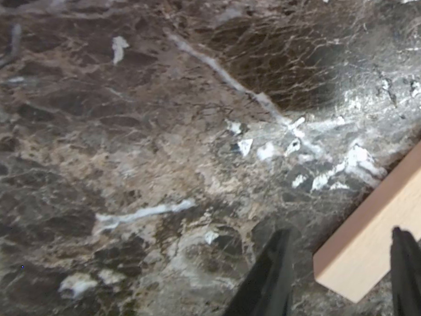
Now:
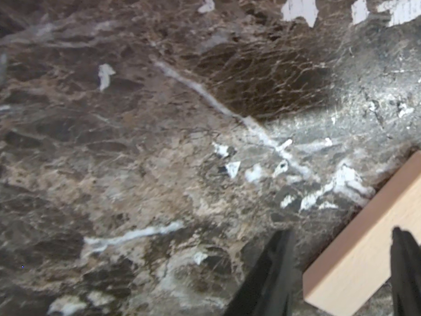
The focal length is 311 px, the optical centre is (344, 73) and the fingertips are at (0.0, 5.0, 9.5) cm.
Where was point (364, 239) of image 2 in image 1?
[374, 221]
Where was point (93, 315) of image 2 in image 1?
[103, 293]
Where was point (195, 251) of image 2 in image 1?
[206, 230]
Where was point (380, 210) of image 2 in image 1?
[391, 192]
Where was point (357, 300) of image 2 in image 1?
[367, 283]
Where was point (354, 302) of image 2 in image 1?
[364, 285]
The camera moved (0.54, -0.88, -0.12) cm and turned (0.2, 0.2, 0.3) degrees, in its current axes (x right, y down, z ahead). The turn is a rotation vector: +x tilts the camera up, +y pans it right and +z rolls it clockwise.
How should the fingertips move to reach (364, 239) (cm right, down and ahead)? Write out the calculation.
In image 1: (374, 221)
Lens distortion: small, but non-square pixels can throw off triangulation
Estimated depth ≈ 14.8 cm
Right of the camera ≈ 1.0 cm
Down from the camera ≈ 7.4 cm
From the fingertips = (right, down, depth) − fingertips = (1.0, 7.4, 14.8) − (0.0, 5.0, 9.5) = (1.0, 2.4, 5.3) cm
Between the fingers? no
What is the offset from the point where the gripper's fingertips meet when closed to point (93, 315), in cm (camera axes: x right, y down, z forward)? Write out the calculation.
In image 1: (103, 293)
Lens distortion: small, but non-square pixels can throw off triangulation
Estimated depth ≈ 15.0 cm
Right of the camera ≈ -12.2 cm
Down from the camera ≈ 11.0 cm
From the fingertips = (right, down, depth) − fingertips = (-12.2, 11.0, 15.0) − (0.0, 5.0, 9.5) = (-12.2, 6.0, 5.5) cm
Between the fingers? no
